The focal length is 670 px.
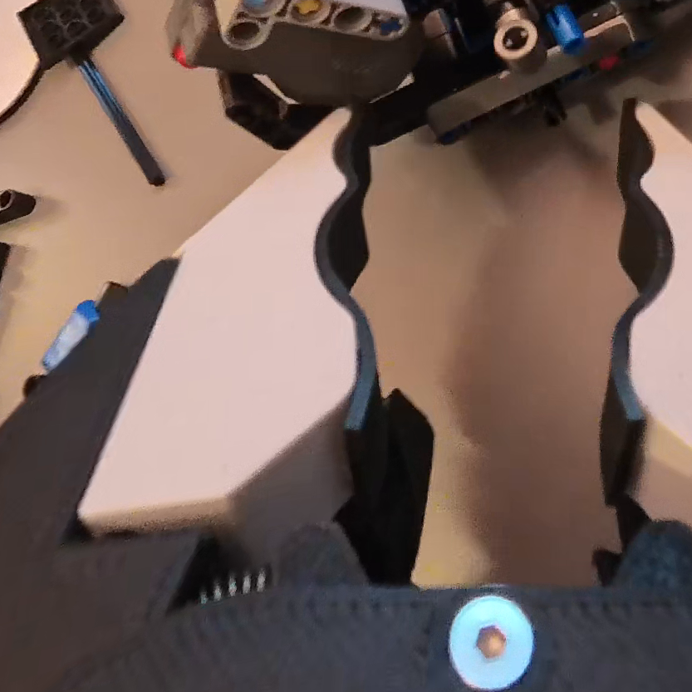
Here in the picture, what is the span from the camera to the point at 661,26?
0.139 meters

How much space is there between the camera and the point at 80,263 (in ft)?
0.776

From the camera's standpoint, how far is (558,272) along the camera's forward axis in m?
0.153

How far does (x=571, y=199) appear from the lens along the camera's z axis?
15.1 centimetres

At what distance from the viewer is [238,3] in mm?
102

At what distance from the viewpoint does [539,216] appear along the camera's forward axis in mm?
155

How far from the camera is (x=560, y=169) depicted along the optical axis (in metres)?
0.153

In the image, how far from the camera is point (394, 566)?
0.162m

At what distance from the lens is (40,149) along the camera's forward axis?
25.4 cm
